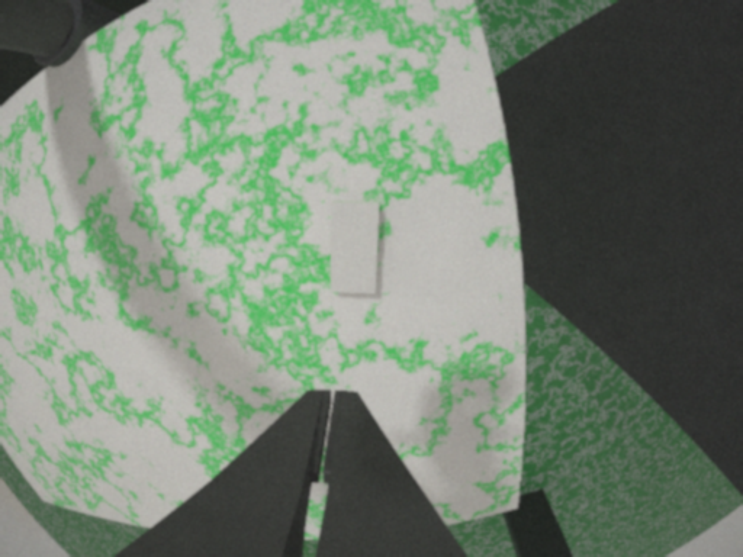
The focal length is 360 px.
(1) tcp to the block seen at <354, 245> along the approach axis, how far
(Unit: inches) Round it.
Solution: 8in.
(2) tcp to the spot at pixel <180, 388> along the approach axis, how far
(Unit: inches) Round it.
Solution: 9in.
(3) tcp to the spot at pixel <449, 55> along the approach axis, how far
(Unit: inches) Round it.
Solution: 9in.
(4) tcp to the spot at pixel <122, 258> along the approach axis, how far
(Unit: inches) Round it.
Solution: 9in.
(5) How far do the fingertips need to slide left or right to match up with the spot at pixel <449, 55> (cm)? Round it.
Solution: Right: 8cm.
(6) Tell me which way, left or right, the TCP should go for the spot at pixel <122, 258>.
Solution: Left.
